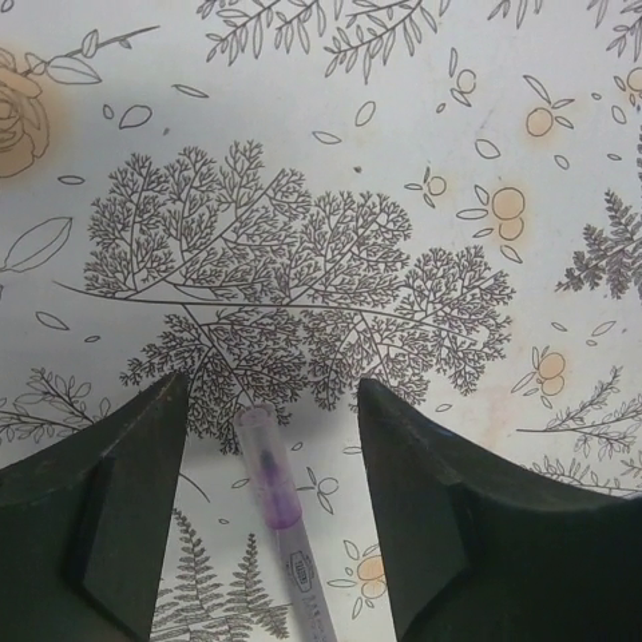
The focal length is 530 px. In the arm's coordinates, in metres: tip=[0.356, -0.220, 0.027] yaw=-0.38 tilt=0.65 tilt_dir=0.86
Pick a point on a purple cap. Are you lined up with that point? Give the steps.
Purple cap: pixel (265, 468)
Where the gripper would land, going straight down: (265, 379)
Gap right in the picture: about -0.001 m
Gap up in the picture: about -0.025 m
Picture right, in the arm's axes = (cos(yaw), sin(yaw)) = (cos(-0.38), sin(-0.38)) = (0.929, -0.371)
Picture up, in the arm's axes = (-sin(yaw), cos(yaw)) = (0.371, 0.929)
Move = gap right * picture right + gap up * picture up = -0.001 * (0.929, -0.371) + (-0.025) * (0.371, 0.929) = (-0.010, -0.023) m
Goal = tip + move = (0.356, -0.220) + (-0.010, -0.023) = (0.346, -0.243) m
Length of the move = sqrt((-0.010)^2 + (-0.023)^2) = 0.025 m
Lined up (within 0.02 m)? 0.025 >= 0.02, so no
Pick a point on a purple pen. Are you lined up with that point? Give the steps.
Purple pen: pixel (284, 515)
Where the gripper would land, going straight down: (265, 379)
Gap right in the picture: about 0.005 m
Gap up in the picture: about -0.041 m
Picture right, in the arm's axes = (cos(yaw), sin(yaw)) = (cos(-0.38), sin(-0.38)) = (0.929, -0.371)
Picture up, in the arm's axes = (-sin(yaw), cos(yaw)) = (0.371, 0.929)
Move = gap right * picture right + gap up * picture up = 0.005 * (0.929, -0.371) + (-0.041) * (0.371, 0.929) = (-0.011, -0.040) m
Goal = tip + move = (0.356, -0.220) + (-0.011, -0.040) = (0.345, -0.260) m
Length of the move = sqrt((-0.011)^2 + (-0.040)^2) = 0.041 m
Lined up (within 0.02 m)? 0.041 >= 0.02, so no
